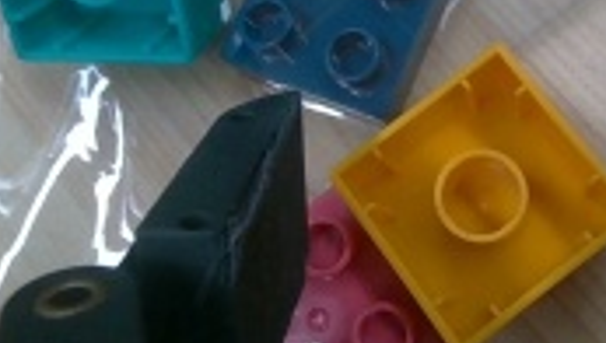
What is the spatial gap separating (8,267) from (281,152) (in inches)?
3.22

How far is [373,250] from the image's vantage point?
4.68 inches

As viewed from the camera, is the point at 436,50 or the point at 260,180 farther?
the point at 436,50

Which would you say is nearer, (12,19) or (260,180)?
(260,180)

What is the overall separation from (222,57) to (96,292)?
0.229ft

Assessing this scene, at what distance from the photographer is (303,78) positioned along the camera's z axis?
0.127m

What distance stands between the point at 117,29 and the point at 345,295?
59 millimetres

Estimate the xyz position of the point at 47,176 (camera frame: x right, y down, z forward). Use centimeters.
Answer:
(-4.6, 0.0, 15.0)

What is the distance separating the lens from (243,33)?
0.126 metres

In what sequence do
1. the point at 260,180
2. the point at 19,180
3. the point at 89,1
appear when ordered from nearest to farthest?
1. the point at 260,180
2. the point at 89,1
3. the point at 19,180

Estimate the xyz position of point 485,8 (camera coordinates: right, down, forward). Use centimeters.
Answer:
(3.2, -2.9, 13.0)

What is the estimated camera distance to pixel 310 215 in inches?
4.81

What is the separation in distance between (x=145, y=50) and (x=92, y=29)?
0.036 feet

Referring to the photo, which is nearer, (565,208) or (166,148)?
(565,208)

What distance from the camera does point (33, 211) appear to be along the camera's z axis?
15.0 centimetres

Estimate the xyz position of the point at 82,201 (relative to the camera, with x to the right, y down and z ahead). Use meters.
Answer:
(-0.039, 0.005, 0.147)

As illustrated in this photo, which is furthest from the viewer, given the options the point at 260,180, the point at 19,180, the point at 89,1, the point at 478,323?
the point at 19,180

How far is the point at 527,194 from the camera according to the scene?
0.108 meters

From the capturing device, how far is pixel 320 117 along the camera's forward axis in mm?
136

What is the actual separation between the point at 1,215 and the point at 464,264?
0.089 meters

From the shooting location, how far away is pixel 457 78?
0.106m

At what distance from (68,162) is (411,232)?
0.071 meters

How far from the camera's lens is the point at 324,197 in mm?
124
